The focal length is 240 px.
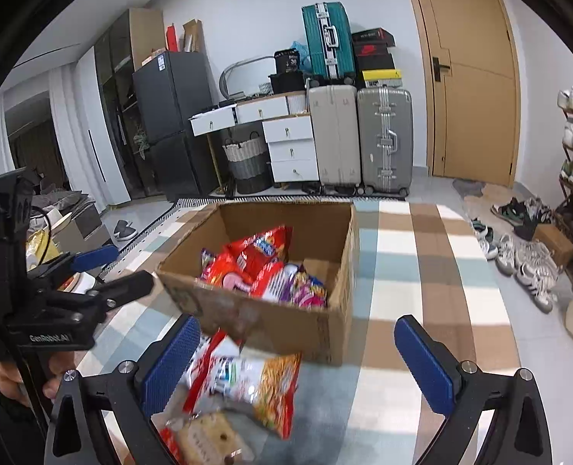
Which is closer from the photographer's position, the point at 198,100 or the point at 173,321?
the point at 173,321

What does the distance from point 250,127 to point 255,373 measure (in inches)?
103.63

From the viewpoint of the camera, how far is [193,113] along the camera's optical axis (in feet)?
7.839

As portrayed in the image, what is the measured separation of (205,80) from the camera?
8.032 feet

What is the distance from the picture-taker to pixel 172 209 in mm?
2686

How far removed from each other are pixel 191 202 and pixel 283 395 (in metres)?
2.936

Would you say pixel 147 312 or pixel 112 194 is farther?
pixel 112 194

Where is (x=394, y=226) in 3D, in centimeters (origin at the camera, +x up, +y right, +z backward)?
(1.6, 23.7, -48.2)

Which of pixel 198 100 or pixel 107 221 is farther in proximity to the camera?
pixel 107 221

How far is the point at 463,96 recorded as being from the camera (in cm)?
190.7

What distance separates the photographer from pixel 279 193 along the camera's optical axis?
2.445 m

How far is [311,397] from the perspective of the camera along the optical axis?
0.718ft

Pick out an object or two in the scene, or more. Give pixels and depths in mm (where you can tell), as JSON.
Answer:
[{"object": "biscuits", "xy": [210, 447]}, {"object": "box", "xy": [286, 329], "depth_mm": 223}]

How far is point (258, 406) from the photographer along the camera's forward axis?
17.4 centimetres

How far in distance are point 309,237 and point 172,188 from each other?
3027 millimetres

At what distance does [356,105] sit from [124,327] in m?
2.019

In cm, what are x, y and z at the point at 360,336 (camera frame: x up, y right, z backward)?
(-13.7, 9.7, -27.8)

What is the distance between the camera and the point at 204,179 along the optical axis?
9.137 ft
